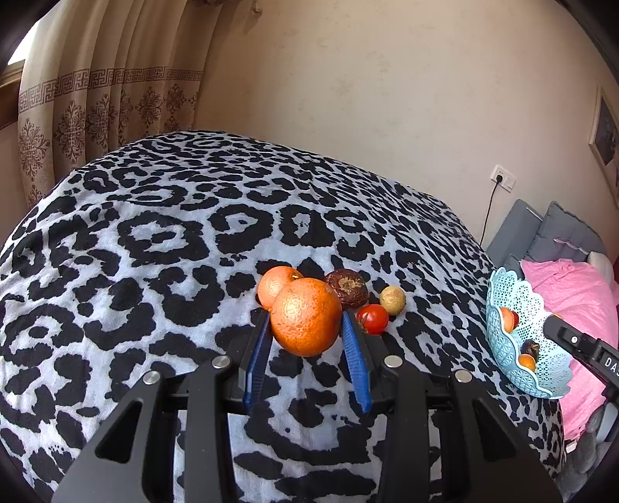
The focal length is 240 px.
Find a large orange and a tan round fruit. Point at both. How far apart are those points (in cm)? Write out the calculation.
Large orange: at (306, 313), depth ≈ 10.5 cm
Tan round fruit: at (392, 297), depth ≈ 20.6 cm
Difference across the image ≈ 7.9 cm
Depth difference = 20.6 - 10.5 = 10.1 cm
Total distance = √(difference across the image² + depth difference²) = √(7.9² + 10.1²) = 12.8 cm
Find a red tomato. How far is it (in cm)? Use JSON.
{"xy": [372, 317], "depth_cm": 18.0}
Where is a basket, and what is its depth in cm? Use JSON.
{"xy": [508, 292], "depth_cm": 27.1}
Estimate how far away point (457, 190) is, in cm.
96.9
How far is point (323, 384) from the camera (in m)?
0.147
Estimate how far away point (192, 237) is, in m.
0.209
